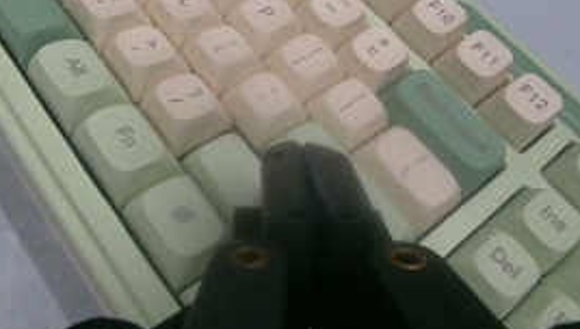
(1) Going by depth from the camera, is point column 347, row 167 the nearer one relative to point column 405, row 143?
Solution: yes
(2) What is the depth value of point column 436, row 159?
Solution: approximately 12.5 centimetres
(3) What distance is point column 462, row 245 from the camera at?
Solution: approximately 12.2 centimetres
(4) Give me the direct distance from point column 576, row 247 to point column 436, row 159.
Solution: approximately 4.3 centimetres
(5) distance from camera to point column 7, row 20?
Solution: approximately 11.5 centimetres
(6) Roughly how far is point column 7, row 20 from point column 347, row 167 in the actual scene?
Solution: approximately 9.4 centimetres
